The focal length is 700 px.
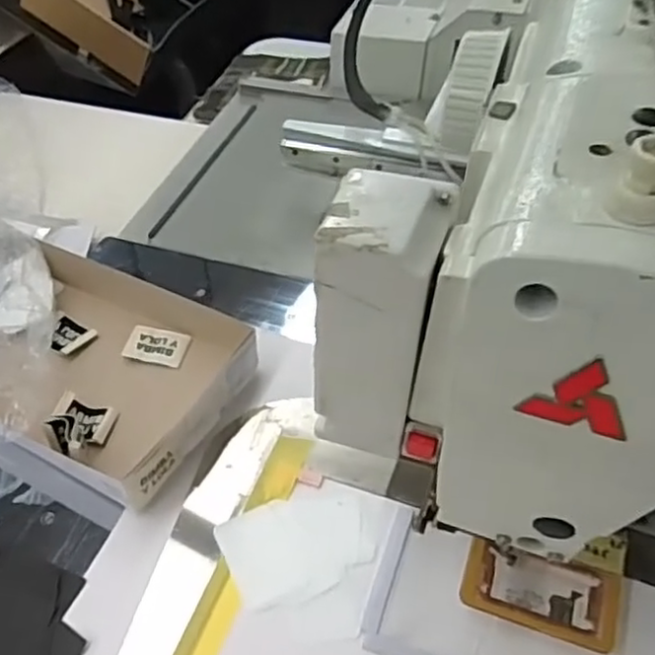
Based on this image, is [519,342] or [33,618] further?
[33,618]

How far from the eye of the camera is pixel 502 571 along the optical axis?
1.411 ft

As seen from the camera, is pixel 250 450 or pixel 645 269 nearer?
pixel 645 269

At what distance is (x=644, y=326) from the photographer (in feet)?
0.804

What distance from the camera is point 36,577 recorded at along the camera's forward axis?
40.8 cm

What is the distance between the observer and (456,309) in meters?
0.267

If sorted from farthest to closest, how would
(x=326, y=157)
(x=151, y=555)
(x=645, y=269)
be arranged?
(x=326, y=157)
(x=151, y=555)
(x=645, y=269)

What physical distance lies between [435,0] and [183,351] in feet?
1.862

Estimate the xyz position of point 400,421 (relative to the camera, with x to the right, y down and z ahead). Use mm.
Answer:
(31, 44, 327)

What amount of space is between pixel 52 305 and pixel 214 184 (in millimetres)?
246

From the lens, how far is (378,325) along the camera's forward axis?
0.932 feet

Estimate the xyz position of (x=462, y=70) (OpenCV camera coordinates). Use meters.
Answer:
(0.073, -0.144, 0.434)

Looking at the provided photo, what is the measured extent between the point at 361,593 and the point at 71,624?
0.177m

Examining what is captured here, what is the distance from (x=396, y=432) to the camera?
1.084 ft

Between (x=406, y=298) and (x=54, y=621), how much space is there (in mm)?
293

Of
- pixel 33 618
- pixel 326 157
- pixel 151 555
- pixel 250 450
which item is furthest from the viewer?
pixel 326 157

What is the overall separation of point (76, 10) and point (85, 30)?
0.034 meters

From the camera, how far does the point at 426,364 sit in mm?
299

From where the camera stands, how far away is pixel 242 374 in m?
0.513

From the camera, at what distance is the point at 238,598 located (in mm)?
406

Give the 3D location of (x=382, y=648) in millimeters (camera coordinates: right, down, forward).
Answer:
(30, 185, 394)

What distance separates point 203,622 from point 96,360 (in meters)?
0.238

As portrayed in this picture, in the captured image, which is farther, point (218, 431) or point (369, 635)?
point (218, 431)
